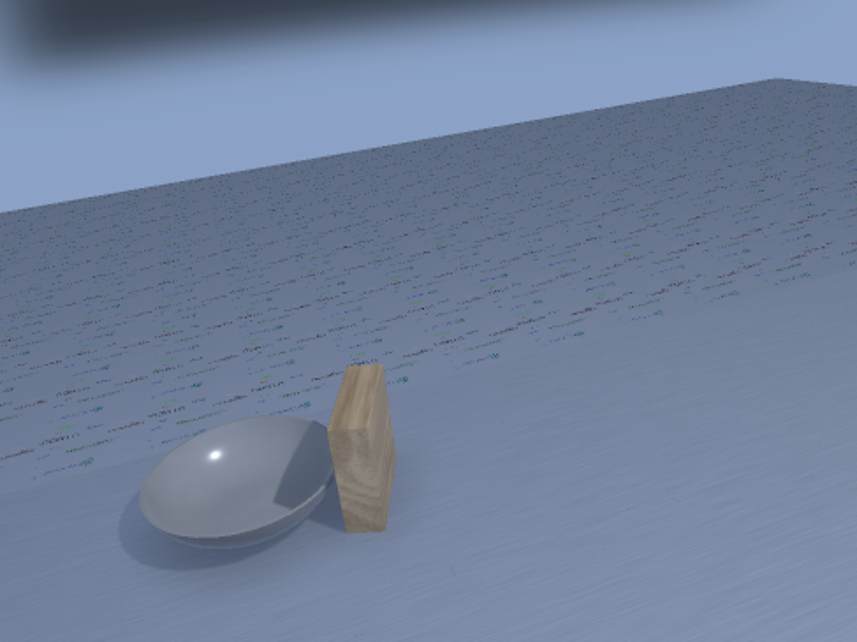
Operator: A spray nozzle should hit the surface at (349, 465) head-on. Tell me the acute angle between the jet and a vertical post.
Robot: Roughly 90°.
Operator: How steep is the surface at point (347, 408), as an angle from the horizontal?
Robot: Roughly 0°.
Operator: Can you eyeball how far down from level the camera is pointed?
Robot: Roughly 25°.
